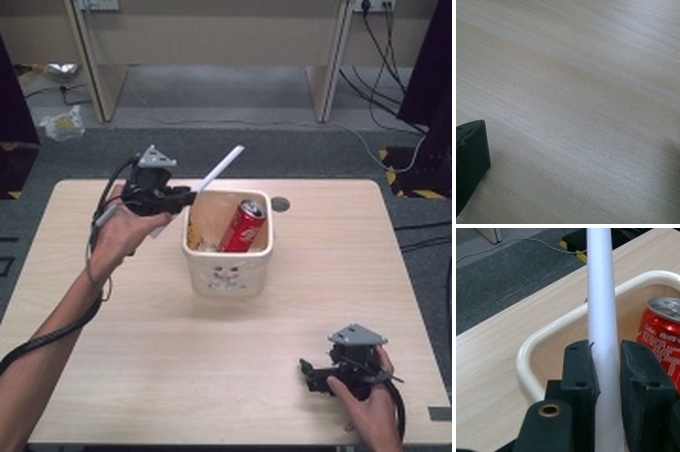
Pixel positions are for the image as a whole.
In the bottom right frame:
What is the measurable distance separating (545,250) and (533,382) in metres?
1.580

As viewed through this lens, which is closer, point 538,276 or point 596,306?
point 596,306

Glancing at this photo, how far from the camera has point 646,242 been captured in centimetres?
52.2

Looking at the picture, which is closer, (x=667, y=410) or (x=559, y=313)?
(x=667, y=410)

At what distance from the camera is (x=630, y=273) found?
46.7 cm

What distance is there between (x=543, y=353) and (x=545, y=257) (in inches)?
58.21

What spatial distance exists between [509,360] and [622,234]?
1.450 m

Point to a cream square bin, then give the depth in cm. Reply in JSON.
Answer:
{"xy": [529, 354], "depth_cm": 18.4}

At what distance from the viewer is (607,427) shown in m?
0.089

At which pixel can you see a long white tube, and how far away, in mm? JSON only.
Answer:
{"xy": [603, 313], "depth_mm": 115}

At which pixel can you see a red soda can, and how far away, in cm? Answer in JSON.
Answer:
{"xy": [676, 346], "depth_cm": 19.2}

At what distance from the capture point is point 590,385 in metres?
0.078

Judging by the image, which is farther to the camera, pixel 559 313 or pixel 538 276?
pixel 538 276

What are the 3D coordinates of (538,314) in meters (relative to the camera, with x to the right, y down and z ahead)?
(-0.041, -0.036, 0.421)

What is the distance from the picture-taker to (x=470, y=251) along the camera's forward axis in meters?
1.672

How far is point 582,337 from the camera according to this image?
0.757 feet

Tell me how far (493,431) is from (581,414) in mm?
260

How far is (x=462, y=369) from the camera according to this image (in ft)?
1.198

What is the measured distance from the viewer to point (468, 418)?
1.058 feet

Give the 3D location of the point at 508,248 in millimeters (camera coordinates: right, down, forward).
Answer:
(-338, -523, 1677)
